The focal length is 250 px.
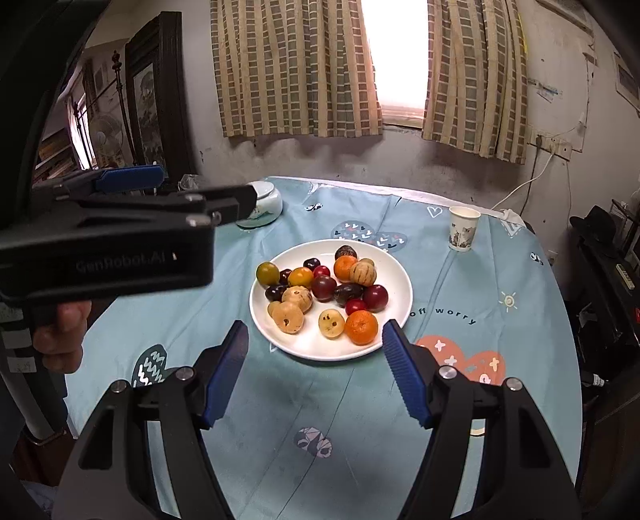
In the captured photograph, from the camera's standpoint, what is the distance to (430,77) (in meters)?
0.67

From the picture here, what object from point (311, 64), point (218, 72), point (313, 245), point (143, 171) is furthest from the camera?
point (218, 72)

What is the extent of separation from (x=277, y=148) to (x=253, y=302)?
3.686 feet

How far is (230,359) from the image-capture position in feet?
0.31

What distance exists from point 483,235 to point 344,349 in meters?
0.44

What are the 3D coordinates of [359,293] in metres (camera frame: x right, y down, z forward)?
(0.063, 0.047, 0.361)

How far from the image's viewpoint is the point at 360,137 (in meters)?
1.05

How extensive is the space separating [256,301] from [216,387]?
0.31 m

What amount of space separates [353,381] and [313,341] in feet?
0.28

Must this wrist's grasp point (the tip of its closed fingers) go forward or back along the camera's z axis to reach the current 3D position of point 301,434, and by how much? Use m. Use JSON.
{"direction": "forward", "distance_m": 0.113}

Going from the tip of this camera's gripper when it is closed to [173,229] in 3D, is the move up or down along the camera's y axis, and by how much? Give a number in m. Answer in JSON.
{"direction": "up", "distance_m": 0.045}

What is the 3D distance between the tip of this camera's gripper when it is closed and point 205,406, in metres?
0.08

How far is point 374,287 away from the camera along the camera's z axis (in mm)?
361

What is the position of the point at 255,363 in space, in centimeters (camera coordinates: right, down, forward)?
(-8.9, 14.6, 32.2)

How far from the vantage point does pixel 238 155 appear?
137.2 centimetres

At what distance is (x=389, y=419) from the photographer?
0.25 meters

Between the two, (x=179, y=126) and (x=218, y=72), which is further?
(x=179, y=126)

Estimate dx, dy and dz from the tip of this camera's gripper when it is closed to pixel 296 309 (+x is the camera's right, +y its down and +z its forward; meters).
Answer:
(-0.030, 0.031, 0.209)

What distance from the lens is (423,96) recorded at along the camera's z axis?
2.716 feet

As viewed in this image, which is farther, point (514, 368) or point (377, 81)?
point (377, 81)

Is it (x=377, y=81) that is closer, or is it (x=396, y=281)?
(x=396, y=281)

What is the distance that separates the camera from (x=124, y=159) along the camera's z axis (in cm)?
152.2

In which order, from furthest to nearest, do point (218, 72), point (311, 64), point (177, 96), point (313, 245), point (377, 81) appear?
1. point (177, 96)
2. point (218, 72)
3. point (377, 81)
4. point (311, 64)
5. point (313, 245)

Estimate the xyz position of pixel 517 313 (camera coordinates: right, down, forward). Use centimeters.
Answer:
(34.7, 9.1, 31.5)

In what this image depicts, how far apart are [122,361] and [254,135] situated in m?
1.18

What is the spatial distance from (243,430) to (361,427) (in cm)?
14.5

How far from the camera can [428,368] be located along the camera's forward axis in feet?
0.28
